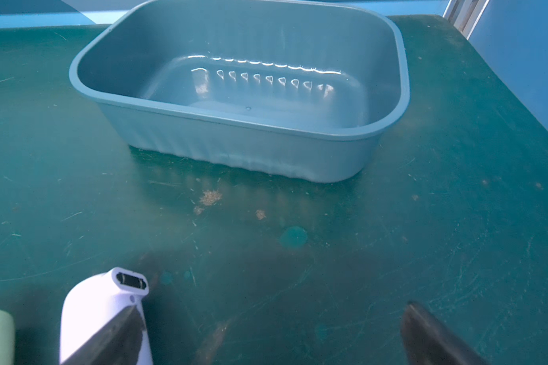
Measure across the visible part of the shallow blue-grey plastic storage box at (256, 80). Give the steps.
Physical span ≈ 23.9 cm
Opposite edges: (82, 50), (406, 107)
Apparent span = √((406 − 82)² + (107 − 50)²) = 329 px
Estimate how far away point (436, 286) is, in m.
0.171
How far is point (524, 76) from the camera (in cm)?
29.8
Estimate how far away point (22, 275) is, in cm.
17.5
